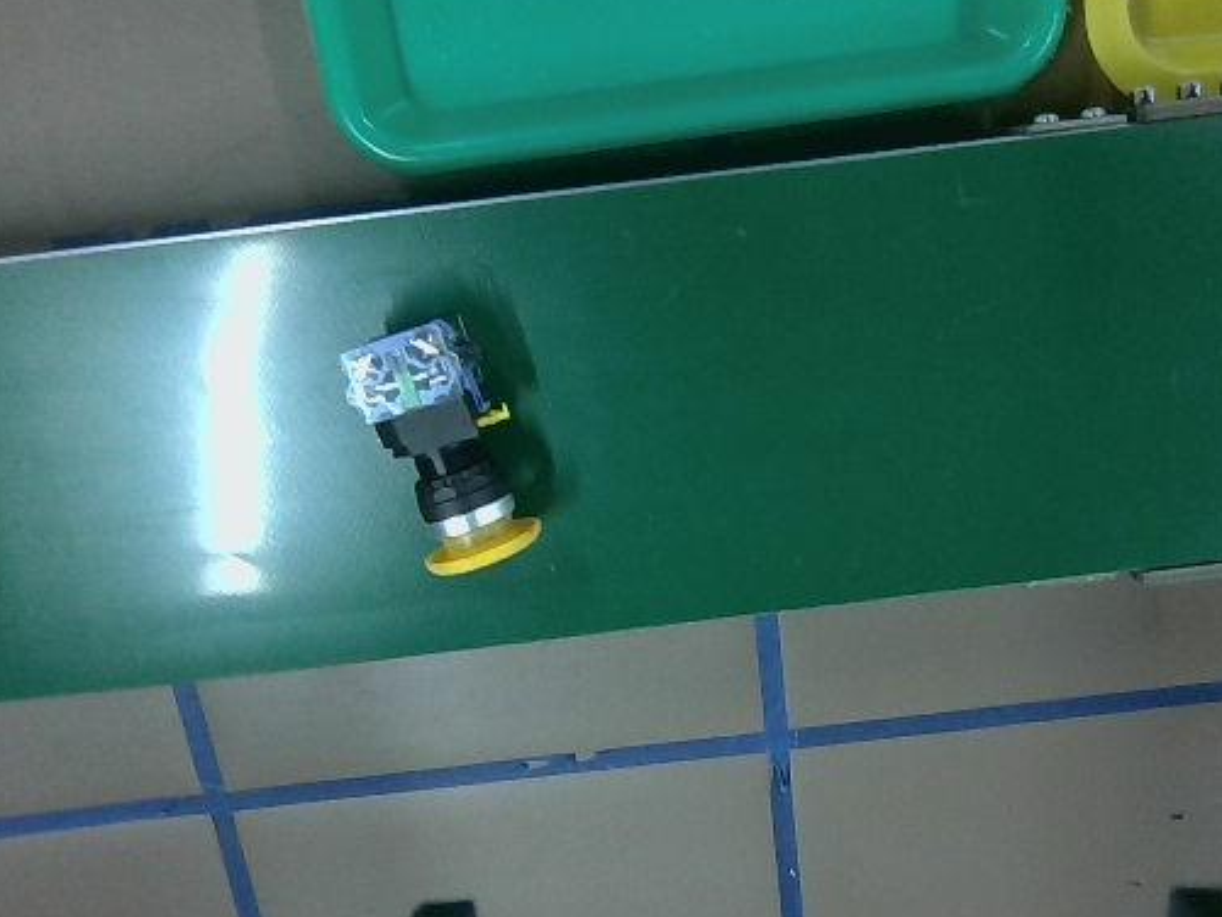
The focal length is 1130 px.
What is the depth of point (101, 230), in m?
0.420
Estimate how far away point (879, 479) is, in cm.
38.4
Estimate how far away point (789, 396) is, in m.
0.375
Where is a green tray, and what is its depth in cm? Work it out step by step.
Pixel: (474, 47)
Opposite edges: (318, 49), (1052, 49)
Size in pixels = 1052 - 318 = 734 px
Real size ~ 24.7 cm
Depth = focal length * real size / size in pixels = 1130 * 24.7 / 734 = 38.0 cm
